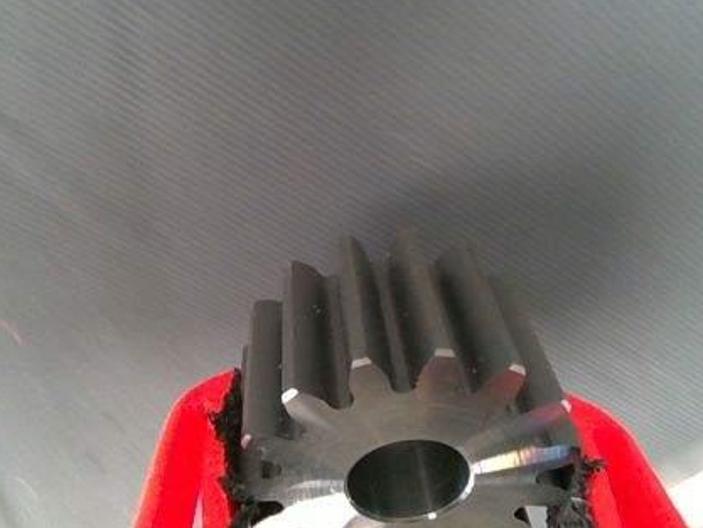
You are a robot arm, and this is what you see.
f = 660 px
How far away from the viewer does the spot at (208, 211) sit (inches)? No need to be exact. It's 4in away.
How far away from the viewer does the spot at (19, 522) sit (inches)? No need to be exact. It's 6in away.
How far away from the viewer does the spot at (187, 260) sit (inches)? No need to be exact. It's 4in away.
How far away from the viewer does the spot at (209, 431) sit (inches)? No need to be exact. It's 3in away.
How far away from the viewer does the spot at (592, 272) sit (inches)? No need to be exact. It's 5in away.
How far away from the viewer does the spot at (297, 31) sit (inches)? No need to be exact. It's 3in away.
